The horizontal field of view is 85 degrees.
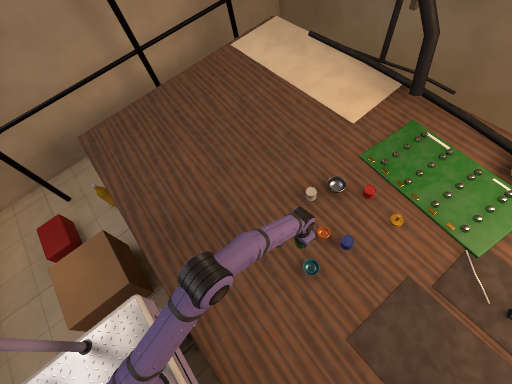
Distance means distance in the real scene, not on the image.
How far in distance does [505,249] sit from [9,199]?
377.6 centimetres

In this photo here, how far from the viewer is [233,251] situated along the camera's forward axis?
69.2cm

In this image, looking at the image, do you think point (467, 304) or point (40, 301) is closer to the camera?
point (467, 304)

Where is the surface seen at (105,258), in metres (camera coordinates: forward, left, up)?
(1.901, 1.034, -0.457)

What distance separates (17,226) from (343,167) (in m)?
2.977

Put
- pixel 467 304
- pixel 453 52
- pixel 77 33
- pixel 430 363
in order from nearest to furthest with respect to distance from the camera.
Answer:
pixel 430 363 < pixel 467 304 < pixel 453 52 < pixel 77 33

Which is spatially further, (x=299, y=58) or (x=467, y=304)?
(x=299, y=58)

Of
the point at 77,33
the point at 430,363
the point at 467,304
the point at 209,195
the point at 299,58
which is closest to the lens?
the point at 430,363

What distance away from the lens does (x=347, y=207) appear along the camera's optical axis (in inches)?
51.55

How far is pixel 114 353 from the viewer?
1011 millimetres

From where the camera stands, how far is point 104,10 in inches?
88.09

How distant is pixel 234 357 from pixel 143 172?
1.099 m

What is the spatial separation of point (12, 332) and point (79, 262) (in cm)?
86.8

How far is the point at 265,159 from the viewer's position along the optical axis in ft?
5.014

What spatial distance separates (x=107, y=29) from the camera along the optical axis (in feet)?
7.649

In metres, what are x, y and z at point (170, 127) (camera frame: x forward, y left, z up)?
(1.778, 0.550, 0.415)

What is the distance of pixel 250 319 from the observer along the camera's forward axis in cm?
113.4

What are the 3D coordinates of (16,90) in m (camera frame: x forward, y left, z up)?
(2.208, 1.912, 0.810)

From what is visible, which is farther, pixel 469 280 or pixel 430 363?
pixel 469 280

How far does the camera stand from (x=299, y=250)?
4.080 ft

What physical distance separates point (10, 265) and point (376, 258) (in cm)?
293.4

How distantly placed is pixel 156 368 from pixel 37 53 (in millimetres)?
2557

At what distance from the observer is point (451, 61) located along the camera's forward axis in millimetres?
2124
